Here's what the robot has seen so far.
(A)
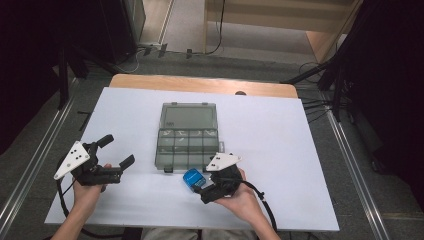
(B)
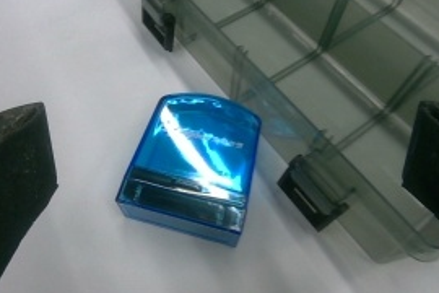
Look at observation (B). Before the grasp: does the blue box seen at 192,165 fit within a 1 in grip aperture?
Nope

